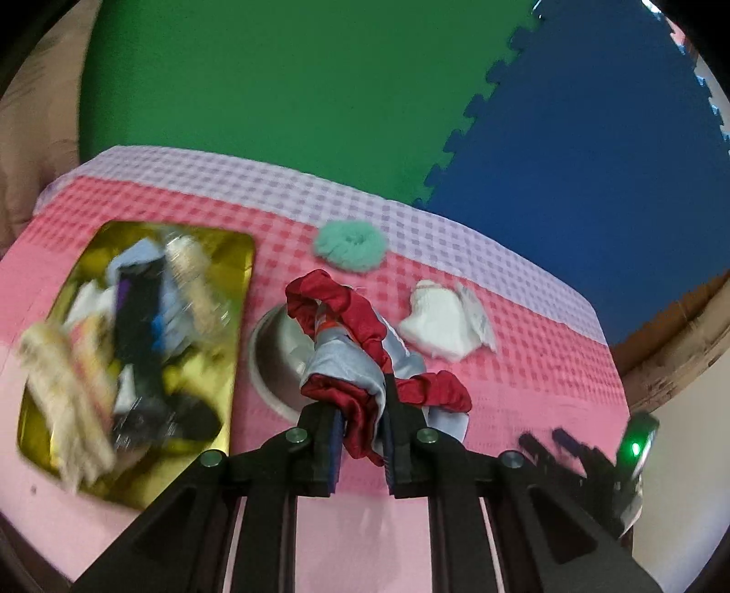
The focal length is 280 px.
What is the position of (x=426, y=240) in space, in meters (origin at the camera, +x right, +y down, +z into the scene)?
(0.099, -0.113, 0.434)

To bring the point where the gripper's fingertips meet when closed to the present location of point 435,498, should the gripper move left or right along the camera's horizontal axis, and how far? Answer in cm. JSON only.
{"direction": "right", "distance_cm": 1.7}

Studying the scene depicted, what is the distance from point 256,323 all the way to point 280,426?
95mm

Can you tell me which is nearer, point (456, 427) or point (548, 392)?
point (456, 427)

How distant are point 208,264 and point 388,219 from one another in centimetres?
30.0

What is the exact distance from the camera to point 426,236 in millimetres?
441

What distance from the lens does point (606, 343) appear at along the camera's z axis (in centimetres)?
54.3

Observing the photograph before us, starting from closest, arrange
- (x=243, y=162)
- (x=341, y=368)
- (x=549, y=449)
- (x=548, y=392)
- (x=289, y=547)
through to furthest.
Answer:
(x=289, y=547), (x=341, y=368), (x=549, y=449), (x=548, y=392), (x=243, y=162)

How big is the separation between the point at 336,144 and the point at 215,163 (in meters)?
0.204

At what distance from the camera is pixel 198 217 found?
294 mm

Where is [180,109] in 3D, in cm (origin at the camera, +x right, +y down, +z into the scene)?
(-32.3, -35.5, 31.9)

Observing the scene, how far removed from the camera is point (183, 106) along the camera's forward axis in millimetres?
316

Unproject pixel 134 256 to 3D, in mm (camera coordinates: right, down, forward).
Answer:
(-202, -49, 184)

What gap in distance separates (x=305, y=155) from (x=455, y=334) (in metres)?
0.368

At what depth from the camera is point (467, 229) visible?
503mm

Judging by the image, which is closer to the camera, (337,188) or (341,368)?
(341,368)

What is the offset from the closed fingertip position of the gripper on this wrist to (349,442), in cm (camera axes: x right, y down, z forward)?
(-0.5, 1.3, -3.5)

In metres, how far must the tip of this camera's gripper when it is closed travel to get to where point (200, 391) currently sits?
0.116

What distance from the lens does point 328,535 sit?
15.8 centimetres

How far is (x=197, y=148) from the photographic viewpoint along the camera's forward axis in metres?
0.383

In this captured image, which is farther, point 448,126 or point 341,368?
point 448,126

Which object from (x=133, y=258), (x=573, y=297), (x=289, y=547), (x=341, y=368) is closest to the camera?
(x=289, y=547)

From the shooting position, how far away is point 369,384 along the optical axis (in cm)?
9.6

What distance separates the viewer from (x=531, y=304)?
0.463 meters

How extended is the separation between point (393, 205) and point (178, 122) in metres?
0.434

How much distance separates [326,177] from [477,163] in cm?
26.4

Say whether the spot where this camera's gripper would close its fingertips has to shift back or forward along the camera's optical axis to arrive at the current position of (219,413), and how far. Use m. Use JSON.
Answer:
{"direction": "forward", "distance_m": 0.034}
